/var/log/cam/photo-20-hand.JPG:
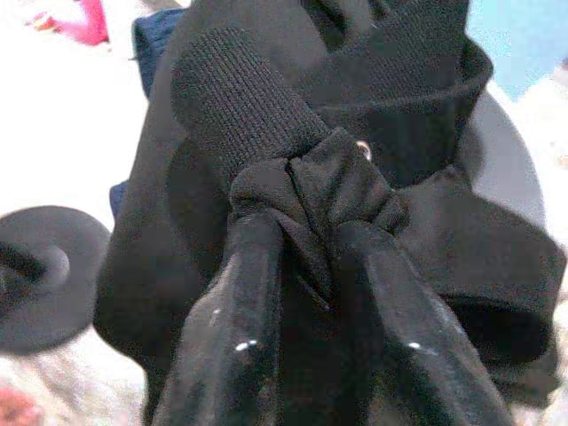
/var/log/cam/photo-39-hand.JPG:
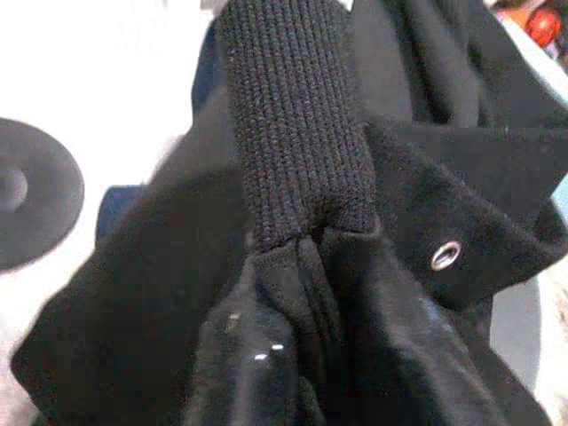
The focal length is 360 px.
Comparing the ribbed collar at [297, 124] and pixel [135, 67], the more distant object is pixel [135, 67].
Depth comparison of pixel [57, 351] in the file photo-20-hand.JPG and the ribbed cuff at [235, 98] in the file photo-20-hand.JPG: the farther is pixel [57, 351] in the file photo-20-hand.JPG.
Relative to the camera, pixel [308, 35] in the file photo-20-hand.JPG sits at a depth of 148 mm.
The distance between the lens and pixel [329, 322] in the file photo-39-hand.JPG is 69 mm.
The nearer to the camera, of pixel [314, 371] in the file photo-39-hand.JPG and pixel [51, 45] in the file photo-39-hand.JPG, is pixel [314, 371] in the file photo-39-hand.JPG.
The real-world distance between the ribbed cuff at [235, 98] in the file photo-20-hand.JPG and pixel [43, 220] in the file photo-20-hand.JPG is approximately 783 mm.
